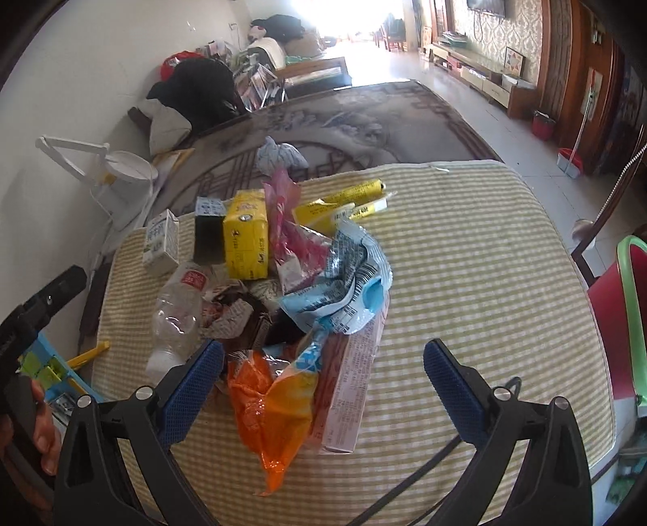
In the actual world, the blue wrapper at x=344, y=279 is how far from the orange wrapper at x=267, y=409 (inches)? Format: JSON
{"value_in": 4.1}

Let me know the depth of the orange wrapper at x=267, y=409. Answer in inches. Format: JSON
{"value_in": 5.4}

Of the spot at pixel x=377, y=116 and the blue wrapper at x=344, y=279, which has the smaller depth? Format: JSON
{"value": "blue wrapper at x=344, y=279"}

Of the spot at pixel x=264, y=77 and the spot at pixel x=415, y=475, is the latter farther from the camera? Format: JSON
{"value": false}

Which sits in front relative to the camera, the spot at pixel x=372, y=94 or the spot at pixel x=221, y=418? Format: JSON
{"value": "spot at pixel x=221, y=418"}

